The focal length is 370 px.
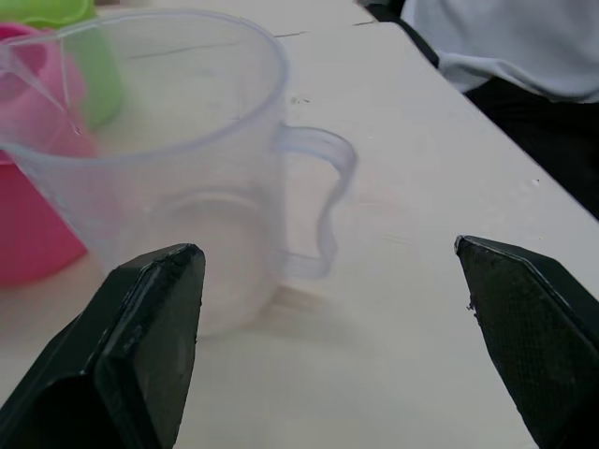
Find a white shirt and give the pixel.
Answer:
(505,48)

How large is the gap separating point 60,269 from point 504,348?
18.5 cm

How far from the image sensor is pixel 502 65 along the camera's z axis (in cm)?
50.0

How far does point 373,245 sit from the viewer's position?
181 mm

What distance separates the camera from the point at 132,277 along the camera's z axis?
0.067 metres

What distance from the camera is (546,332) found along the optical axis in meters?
0.065

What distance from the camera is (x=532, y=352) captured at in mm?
69

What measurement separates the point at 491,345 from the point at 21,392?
90 millimetres

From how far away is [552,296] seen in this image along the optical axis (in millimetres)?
64

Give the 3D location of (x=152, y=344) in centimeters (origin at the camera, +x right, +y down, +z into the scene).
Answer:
(-2.5, 2.1, 6.1)

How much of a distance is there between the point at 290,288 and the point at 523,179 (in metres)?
0.163

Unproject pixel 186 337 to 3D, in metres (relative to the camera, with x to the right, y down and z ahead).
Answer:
(-0.025, 0.025, 0.080)

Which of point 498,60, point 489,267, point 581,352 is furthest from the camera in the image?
point 498,60

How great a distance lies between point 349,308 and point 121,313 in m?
0.119

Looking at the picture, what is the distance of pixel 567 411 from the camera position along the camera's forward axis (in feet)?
0.197

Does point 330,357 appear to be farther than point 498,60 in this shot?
No

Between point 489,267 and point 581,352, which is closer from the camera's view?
point 581,352

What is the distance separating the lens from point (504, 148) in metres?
0.243
